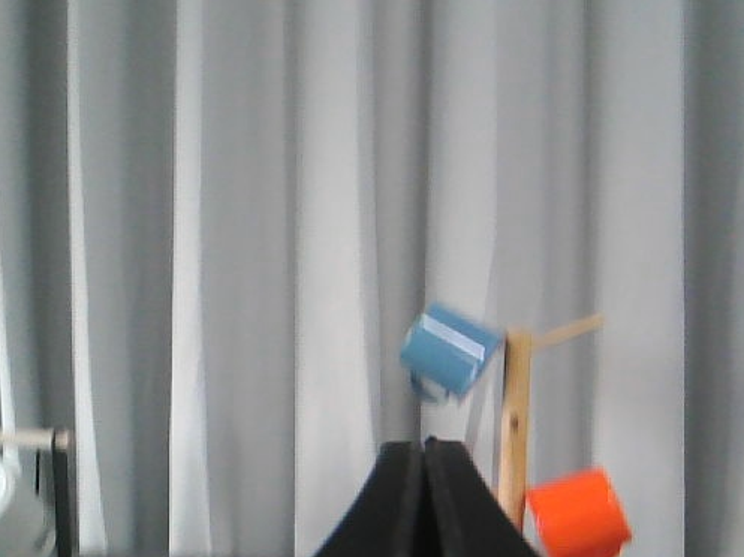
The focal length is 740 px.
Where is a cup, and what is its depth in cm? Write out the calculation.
Pixel: (577, 509)
Opposite edges: (539, 536), (621, 507)
Size in pixels = √((621 - 539)² + (536 - 507)²) = 87 px
True size ≈ 7.0 cm
Depth = focal length × true size / size in pixels = 740 × 7.0 / 87 = 59.5 cm
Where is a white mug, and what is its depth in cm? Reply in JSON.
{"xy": [0, 535], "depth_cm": 58.8}
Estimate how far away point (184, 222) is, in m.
0.74
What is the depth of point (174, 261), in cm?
76.7
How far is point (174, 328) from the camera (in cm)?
76.7
